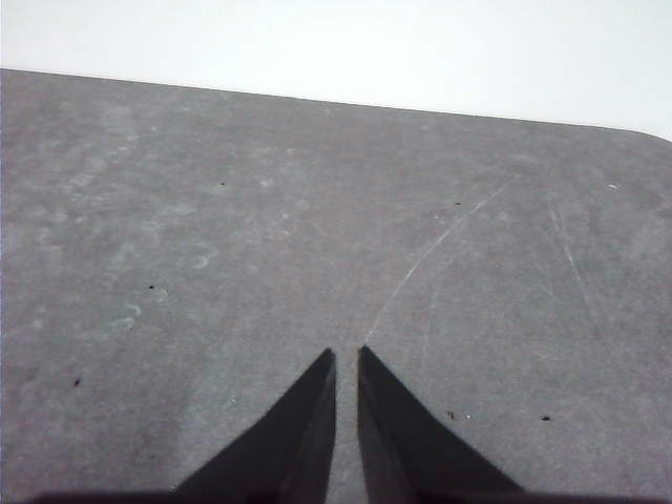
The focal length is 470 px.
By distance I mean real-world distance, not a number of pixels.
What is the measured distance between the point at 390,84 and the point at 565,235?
347 mm

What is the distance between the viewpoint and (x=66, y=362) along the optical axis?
0.26 m

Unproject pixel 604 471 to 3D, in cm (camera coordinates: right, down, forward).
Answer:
(13.0, 11.0, 23.7)

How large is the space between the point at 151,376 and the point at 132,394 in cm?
1.3

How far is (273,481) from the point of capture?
0.225 feet

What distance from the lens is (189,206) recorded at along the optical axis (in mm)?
404

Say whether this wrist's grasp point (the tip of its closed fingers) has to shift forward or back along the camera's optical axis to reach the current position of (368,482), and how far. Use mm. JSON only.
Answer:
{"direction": "back", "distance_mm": 19}

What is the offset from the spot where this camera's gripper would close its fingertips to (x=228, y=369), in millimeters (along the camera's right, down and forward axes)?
(-66, 36, 141)

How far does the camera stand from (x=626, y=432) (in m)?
0.26

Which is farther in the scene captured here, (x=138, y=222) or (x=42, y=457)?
(x=138, y=222)

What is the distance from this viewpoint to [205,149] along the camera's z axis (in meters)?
0.50

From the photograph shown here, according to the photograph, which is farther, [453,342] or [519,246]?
[519,246]

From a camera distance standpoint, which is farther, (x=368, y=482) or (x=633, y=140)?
(x=633, y=140)

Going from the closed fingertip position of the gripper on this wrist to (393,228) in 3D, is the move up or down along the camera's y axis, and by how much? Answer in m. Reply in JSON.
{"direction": "up", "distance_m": 0.049}

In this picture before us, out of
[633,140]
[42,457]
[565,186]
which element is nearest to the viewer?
[42,457]

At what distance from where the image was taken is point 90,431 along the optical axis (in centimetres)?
22.5

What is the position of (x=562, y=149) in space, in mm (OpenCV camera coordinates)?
(285, -132, 623)

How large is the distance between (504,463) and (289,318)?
0.481ft

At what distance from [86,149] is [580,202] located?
504mm

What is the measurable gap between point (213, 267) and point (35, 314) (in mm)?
109

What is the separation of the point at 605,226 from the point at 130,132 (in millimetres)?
496

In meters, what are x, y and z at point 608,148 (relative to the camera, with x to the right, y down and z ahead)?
(0.359, -0.139, 0.648)

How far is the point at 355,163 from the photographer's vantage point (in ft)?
1.69

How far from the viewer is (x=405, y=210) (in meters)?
0.44

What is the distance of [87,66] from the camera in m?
0.65

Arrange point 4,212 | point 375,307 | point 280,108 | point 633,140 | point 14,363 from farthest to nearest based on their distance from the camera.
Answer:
point 633,140 > point 280,108 > point 4,212 > point 375,307 > point 14,363

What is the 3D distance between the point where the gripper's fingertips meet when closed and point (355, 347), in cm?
16.8
